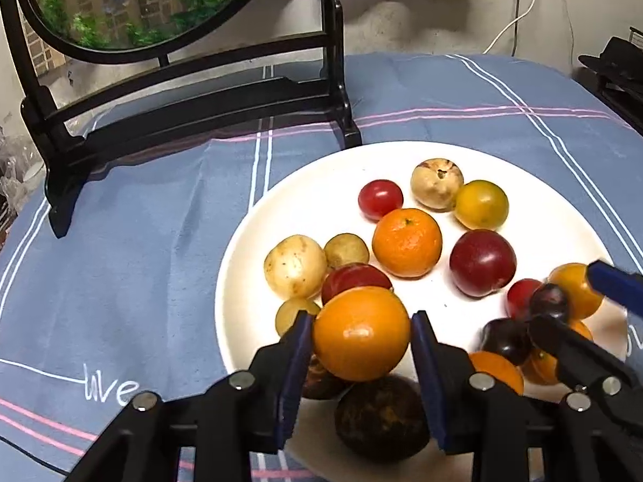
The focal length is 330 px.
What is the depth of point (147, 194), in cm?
27.2
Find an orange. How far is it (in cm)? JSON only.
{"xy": [360, 333], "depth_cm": 10.6}
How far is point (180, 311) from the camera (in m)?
0.19
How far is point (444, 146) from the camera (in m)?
0.26
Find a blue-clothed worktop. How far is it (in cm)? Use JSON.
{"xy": [144, 226], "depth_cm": 24.4}
